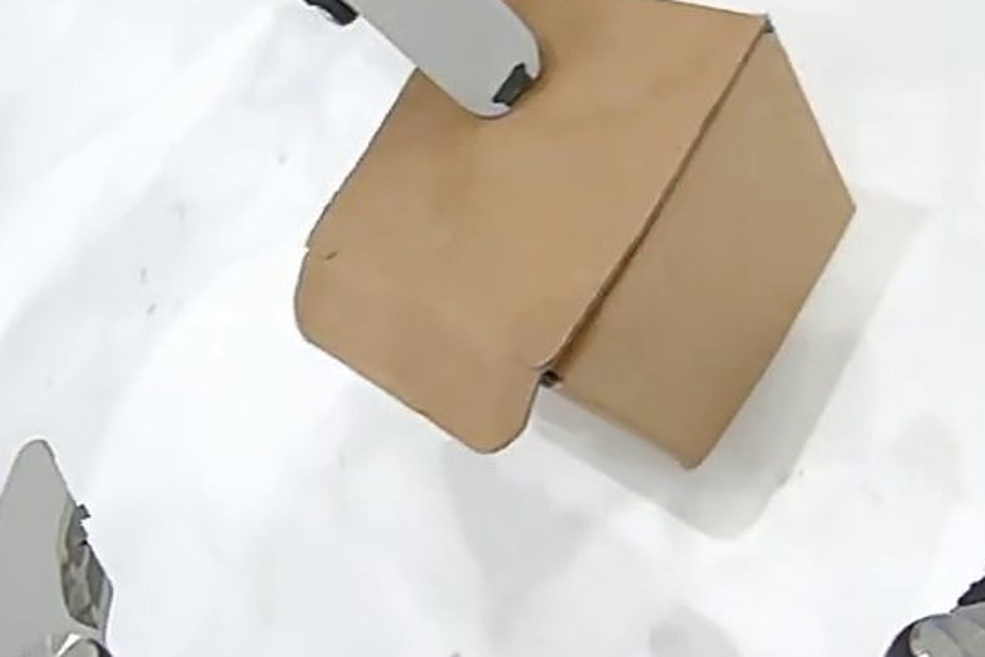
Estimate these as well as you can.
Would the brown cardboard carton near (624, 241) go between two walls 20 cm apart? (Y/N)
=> Y
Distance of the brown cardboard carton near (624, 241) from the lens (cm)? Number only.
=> 16.8
